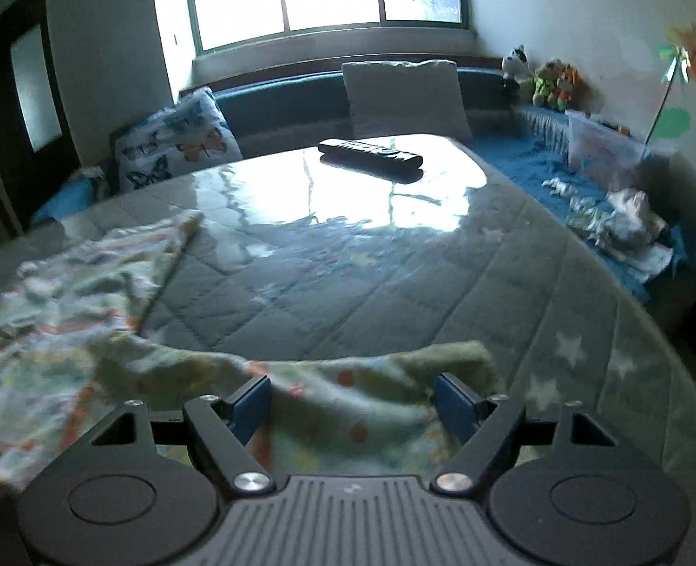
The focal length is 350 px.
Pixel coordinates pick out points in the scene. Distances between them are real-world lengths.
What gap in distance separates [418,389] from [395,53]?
2.481m

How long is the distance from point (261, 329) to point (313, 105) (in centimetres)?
170.9

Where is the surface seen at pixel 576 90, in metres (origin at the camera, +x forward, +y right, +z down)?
(1.239, 1.124, -0.971)

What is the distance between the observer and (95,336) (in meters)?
0.210

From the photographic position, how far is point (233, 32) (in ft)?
6.475

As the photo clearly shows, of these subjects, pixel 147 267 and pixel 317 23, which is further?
pixel 317 23

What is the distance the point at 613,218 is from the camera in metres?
0.776

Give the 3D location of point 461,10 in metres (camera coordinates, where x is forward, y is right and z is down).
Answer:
(1.962, 0.864, -2.134)

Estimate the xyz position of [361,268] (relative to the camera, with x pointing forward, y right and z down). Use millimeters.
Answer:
(256, 10, -11)

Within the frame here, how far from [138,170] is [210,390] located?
162.1 cm

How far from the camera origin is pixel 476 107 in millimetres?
1634

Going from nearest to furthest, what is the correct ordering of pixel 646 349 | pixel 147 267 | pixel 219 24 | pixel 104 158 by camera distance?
pixel 646 349
pixel 147 267
pixel 104 158
pixel 219 24

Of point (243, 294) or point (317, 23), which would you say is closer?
point (243, 294)

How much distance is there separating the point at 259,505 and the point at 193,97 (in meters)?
1.858

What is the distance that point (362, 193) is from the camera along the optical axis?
36.3 cm

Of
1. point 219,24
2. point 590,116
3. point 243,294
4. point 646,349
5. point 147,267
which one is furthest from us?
point 219,24

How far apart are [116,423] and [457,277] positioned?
22.0 centimetres

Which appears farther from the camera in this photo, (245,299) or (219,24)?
(219,24)

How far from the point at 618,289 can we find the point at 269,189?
0.382m

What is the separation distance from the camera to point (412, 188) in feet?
1.194

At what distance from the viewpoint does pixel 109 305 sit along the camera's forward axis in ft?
0.790

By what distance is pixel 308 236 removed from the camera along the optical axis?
303 millimetres

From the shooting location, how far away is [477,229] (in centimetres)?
28.7
